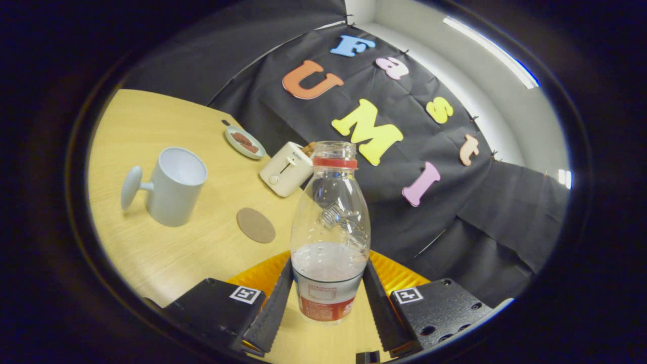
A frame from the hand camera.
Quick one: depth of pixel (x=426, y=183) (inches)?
34.7
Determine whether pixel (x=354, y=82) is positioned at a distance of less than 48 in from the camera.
yes
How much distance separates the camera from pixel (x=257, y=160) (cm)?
60.9
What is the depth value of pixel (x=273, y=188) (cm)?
49.2
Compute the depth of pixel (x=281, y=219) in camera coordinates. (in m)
0.417
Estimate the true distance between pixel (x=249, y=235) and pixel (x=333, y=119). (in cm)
75.7
